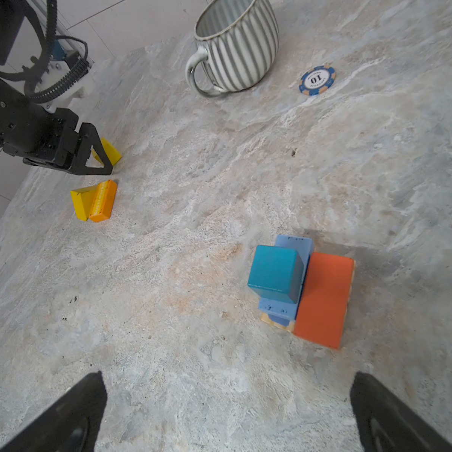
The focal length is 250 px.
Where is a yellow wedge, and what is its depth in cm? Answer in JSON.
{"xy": [81, 203], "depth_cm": 38.5}
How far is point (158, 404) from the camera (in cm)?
23.3
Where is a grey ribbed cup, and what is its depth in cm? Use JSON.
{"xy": [235, 47], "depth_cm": 28.8}
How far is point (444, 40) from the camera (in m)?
0.247
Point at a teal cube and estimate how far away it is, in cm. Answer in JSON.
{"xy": [275, 274], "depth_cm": 17.0}
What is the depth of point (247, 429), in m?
0.195
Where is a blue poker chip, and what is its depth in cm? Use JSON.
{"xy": [316, 80], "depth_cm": 29.5}
